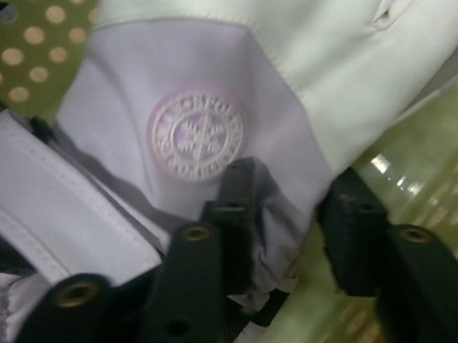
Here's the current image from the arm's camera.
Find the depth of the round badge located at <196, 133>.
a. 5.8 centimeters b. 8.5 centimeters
b
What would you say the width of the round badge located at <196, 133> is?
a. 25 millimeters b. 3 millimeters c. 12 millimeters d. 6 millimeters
a
